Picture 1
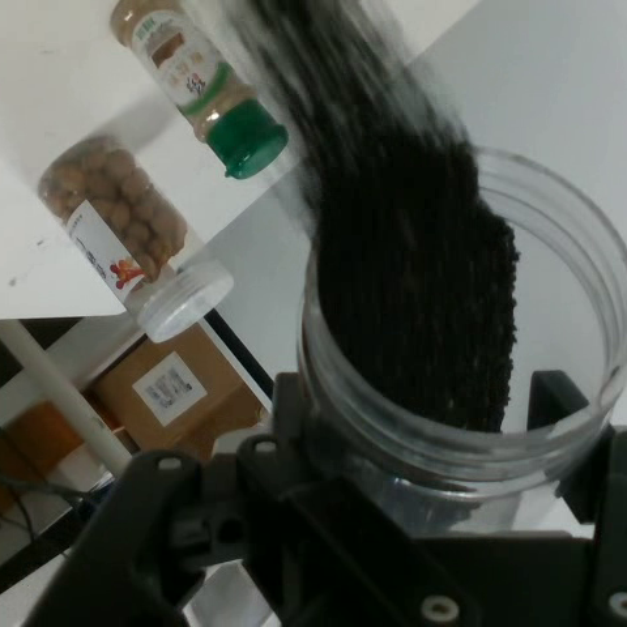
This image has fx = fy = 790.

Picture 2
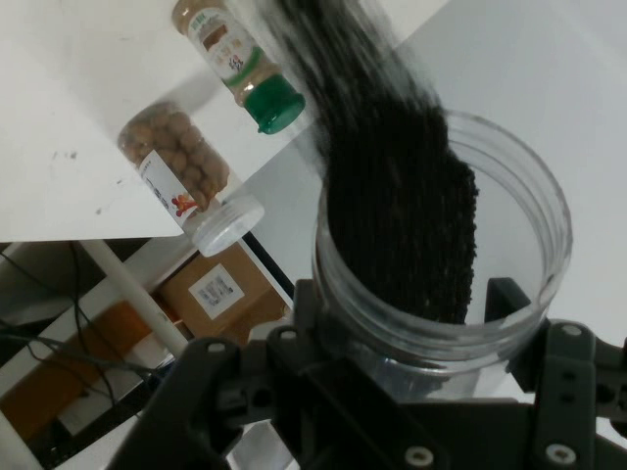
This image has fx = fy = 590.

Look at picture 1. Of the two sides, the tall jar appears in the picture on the left.
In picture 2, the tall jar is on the left.
